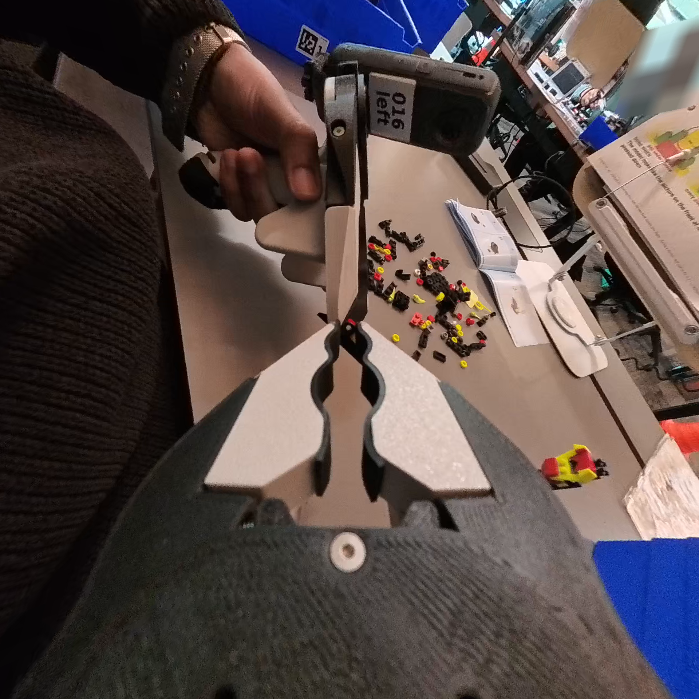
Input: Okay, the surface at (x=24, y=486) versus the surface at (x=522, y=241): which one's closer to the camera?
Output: surface at (x=24, y=486)
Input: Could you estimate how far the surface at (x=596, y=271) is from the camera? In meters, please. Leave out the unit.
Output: 2.868
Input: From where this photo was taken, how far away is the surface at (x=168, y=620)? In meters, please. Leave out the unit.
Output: 0.042
